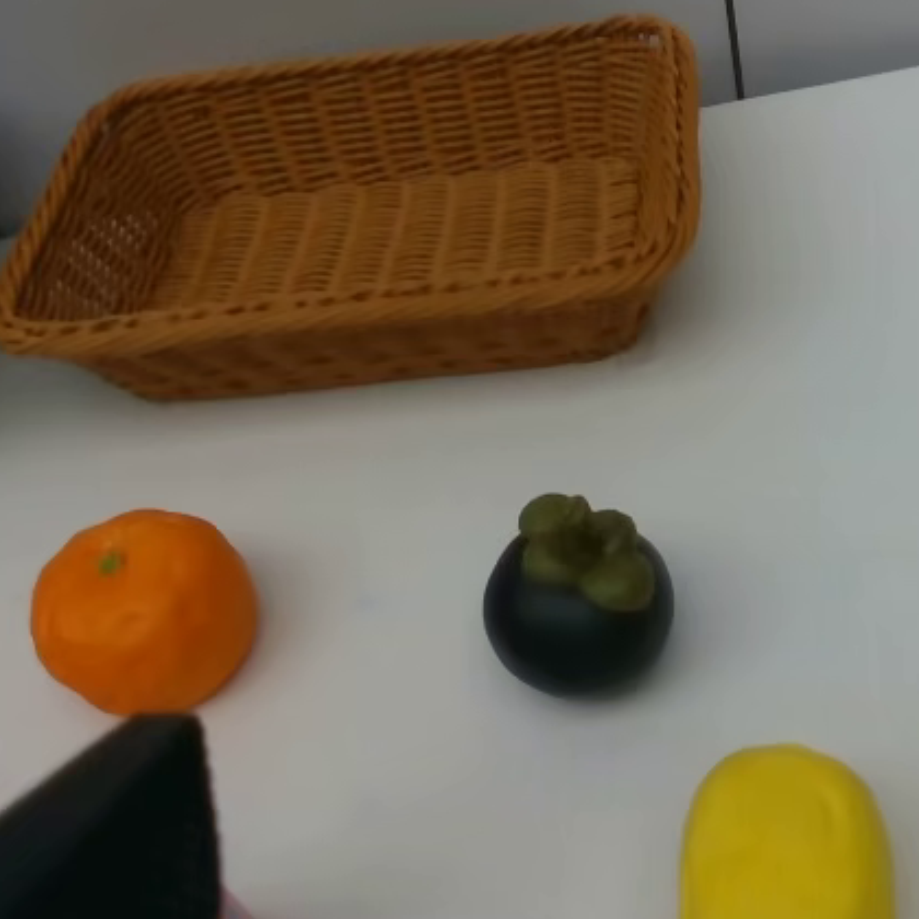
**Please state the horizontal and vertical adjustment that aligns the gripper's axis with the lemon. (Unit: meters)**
Right 0.039m; down 0.153m.

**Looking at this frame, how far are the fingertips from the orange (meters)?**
Roughly 0.361m.

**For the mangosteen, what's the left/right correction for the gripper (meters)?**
Left 0.015m.

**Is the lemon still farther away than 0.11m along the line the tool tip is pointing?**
Yes.

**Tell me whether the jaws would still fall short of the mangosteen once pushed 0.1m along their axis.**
Yes.

